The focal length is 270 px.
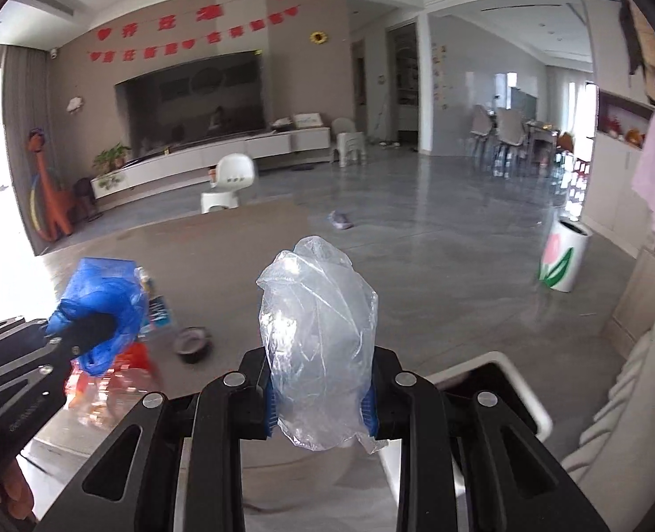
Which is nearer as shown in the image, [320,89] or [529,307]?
[529,307]

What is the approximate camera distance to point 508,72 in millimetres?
2945

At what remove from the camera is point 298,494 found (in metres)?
0.18

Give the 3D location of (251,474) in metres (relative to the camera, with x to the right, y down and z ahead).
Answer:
(-0.070, 0.197, 0.193)

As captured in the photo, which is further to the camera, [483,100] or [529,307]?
[483,100]

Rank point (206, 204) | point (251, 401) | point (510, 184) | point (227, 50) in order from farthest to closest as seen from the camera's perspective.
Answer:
point (510, 184)
point (227, 50)
point (206, 204)
point (251, 401)

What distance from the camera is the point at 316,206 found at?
1861 millimetres

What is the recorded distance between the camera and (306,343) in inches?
3.18

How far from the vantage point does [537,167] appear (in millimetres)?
2868

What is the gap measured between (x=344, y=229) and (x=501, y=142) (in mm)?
3073

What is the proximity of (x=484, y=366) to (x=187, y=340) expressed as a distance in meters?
0.50

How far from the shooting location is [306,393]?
0.08 meters

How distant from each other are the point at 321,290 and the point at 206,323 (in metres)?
0.34

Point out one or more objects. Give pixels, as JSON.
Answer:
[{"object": "crinkled clear plastic bag", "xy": [316, 326]}]

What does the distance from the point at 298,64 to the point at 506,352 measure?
121.87 inches

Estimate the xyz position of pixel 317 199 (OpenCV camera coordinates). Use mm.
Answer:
(-70, -497, 1993)

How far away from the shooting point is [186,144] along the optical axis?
2.32m

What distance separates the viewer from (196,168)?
2.42 metres
